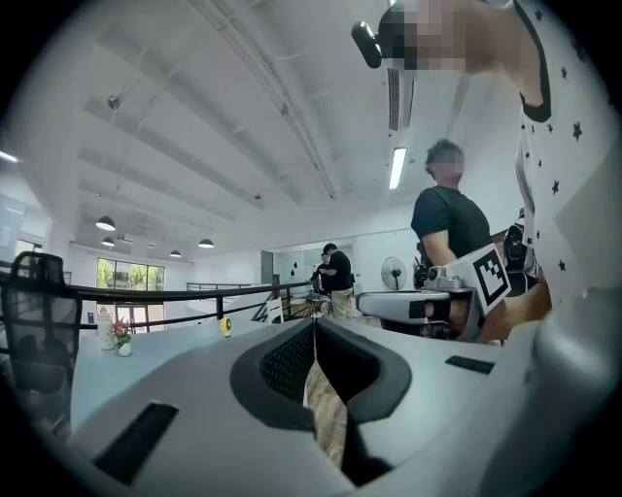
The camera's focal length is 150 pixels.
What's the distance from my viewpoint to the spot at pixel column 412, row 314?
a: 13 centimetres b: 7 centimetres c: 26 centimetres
a: 13 centimetres
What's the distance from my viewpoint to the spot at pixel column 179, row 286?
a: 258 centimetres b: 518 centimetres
b: 518 centimetres
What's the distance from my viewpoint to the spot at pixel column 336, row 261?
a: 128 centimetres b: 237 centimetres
b: 237 centimetres
